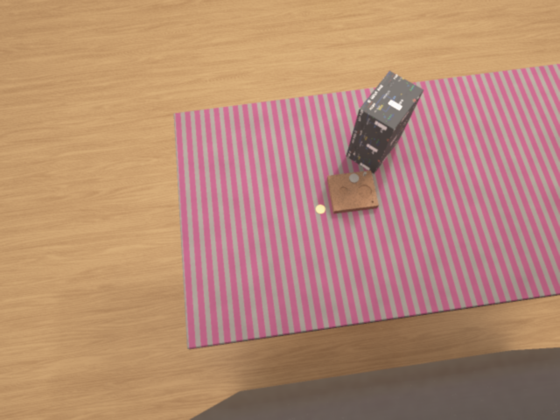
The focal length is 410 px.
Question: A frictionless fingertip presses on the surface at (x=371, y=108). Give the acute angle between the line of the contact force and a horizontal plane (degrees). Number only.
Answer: 89

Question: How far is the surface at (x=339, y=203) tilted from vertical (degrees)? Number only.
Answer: 90

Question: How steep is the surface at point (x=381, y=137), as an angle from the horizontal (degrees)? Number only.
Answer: 90

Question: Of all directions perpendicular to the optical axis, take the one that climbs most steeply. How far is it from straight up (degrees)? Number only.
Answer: 70

